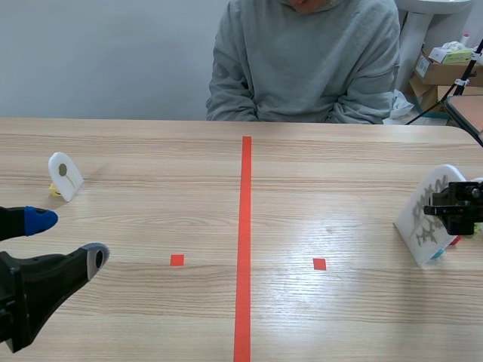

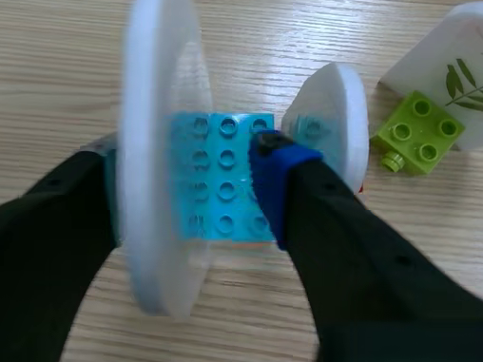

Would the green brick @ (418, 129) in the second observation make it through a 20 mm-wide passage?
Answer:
no
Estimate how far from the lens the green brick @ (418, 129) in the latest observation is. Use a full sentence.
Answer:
The scene depth at the green brick @ (418, 129) in the latest observation is 193 mm.
